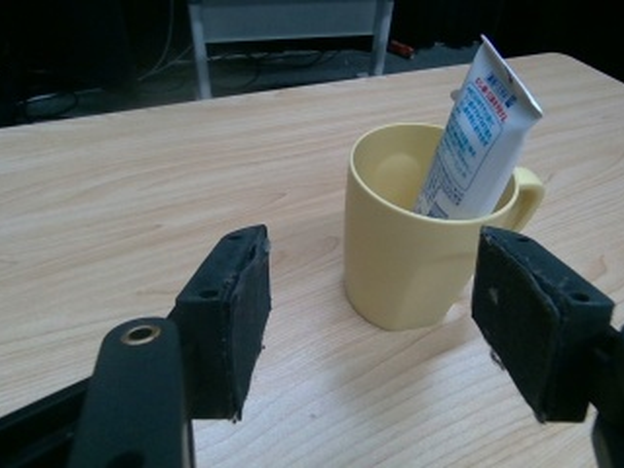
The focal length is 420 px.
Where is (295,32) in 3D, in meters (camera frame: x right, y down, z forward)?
(-0.063, -0.786, 1.648)

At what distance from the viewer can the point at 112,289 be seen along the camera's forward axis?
0.273 meters

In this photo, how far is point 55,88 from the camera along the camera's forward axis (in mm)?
1666

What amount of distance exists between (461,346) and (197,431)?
0.157 metres

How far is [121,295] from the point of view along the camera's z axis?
10.62 inches

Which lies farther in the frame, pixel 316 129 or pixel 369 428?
pixel 316 129

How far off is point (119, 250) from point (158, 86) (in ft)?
5.479

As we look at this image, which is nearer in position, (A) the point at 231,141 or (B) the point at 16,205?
(B) the point at 16,205

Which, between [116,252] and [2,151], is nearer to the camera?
[116,252]

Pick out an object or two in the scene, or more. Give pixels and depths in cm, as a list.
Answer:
- white tube (476, 131): 17.5 cm

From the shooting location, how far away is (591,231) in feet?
1.107

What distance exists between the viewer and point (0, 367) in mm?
233

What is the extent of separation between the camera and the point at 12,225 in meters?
0.308

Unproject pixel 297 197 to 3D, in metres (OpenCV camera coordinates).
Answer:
(-0.012, -0.029, 0.347)

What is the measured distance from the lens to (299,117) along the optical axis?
0.438 m

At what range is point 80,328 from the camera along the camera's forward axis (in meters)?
0.252

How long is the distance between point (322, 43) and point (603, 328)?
7.328ft

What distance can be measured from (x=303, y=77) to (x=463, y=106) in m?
1.887
